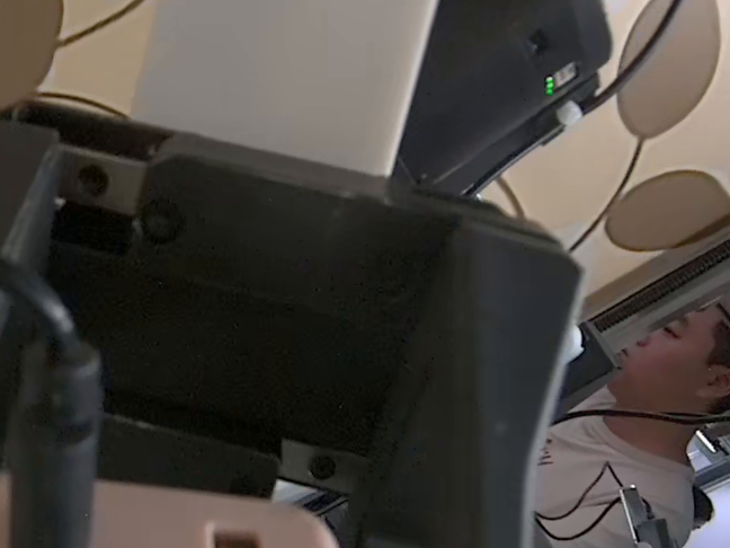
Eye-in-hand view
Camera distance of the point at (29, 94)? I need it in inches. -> 25.2 in
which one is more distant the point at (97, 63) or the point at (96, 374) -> the point at (97, 63)
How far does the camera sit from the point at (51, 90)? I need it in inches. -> 25.3 in
